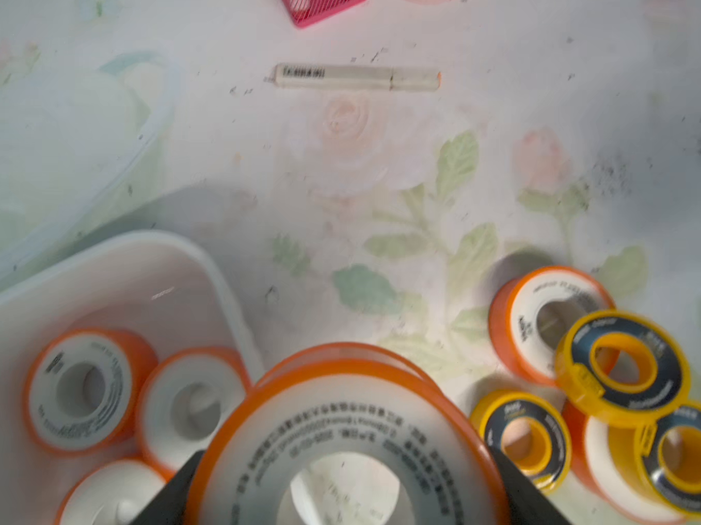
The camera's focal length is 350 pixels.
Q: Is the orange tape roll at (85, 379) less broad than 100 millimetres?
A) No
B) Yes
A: B
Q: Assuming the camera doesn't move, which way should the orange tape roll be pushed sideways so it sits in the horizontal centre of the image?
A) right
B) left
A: A
